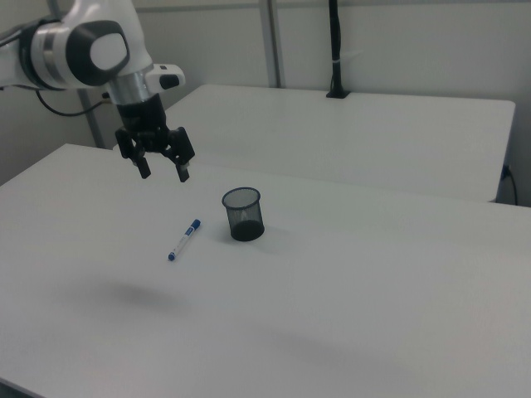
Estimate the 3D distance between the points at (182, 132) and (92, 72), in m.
0.202
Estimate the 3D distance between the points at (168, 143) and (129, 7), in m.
0.236
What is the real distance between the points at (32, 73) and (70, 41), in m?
0.095
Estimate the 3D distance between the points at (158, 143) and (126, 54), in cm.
17.7
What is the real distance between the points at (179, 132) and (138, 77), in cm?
11.5
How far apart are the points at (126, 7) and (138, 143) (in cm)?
23.5
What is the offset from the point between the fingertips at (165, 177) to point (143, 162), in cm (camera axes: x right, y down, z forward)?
-4.4, -2.9, 0.5
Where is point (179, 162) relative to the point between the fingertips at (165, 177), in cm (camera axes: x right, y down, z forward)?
3.7, -2.4, -5.6
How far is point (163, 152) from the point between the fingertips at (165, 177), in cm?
7.5
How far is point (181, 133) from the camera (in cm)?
88.3
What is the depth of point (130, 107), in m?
0.857
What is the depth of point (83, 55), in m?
0.710
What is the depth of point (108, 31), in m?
0.736
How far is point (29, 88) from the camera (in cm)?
79.1
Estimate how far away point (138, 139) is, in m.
0.905
